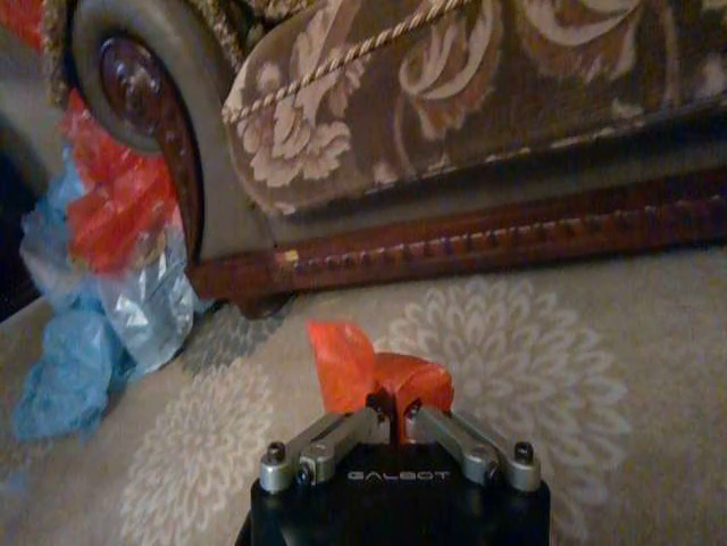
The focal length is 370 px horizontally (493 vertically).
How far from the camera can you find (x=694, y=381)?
522mm

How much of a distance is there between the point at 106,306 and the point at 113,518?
388 mm

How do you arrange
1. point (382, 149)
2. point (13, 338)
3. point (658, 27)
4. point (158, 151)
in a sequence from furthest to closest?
point (13, 338), point (158, 151), point (382, 149), point (658, 27)

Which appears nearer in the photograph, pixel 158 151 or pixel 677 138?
pixel 677 138

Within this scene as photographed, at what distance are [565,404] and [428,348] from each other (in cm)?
24.1

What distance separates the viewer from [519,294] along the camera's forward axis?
714mm

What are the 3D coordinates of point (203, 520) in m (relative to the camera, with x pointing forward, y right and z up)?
(0.643, -0.286, -0.315)

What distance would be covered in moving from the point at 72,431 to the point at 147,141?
59.2 centimetres

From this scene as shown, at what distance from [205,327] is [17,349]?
32.88 inches

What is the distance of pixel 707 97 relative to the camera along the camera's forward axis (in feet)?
1.35

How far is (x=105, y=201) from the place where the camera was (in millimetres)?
889

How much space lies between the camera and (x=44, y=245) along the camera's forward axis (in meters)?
1.03

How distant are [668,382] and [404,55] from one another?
51.6 cm

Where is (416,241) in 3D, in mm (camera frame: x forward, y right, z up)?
(704, 94, 56)

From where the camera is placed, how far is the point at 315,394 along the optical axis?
736 mm

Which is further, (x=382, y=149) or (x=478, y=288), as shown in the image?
(x=478, y=288)

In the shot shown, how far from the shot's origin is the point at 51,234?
110.5cm

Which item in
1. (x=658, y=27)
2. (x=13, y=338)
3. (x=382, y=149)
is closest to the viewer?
(x=658, y=27)

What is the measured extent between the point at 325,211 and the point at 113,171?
2.141 ft

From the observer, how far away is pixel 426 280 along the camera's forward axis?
822mm

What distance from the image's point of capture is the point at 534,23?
43.4 centimetres

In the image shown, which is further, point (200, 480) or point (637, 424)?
point (200, 480)

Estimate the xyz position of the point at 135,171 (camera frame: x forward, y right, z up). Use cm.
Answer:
(92.3, -58.3, 20.7)
